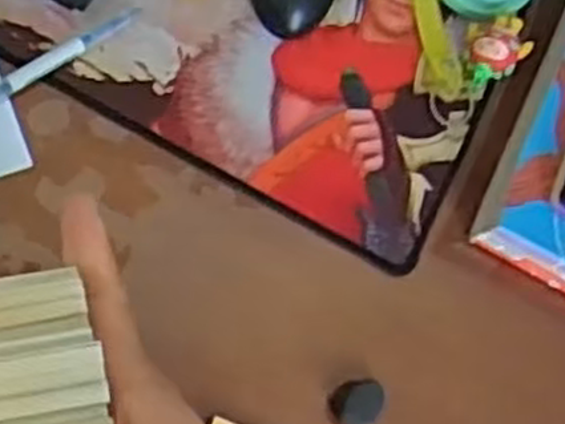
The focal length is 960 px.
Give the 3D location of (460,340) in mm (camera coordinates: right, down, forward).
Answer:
(100, 77, 595)

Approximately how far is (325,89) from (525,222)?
0.441 ft

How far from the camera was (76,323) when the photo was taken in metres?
0.363

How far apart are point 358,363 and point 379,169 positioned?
0.372 feet

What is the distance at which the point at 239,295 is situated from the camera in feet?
1.821

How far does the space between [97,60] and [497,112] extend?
25.7 centimetres

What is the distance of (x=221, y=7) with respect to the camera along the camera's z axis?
0.574 metres

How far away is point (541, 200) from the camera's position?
0.587 m

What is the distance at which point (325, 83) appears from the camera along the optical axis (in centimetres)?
58.6

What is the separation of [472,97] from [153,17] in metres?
0.194

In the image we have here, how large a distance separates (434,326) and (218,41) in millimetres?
207

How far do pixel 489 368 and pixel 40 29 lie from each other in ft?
1.076

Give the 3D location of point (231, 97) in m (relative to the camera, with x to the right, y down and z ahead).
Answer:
(-0.031, -0.065, 0.564)

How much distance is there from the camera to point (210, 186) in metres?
0.552

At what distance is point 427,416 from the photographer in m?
0.578

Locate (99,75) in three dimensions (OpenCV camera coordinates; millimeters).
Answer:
(-104, -78, 540)

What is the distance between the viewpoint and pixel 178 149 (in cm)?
54.8

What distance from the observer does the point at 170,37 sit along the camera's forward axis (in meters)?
0.557
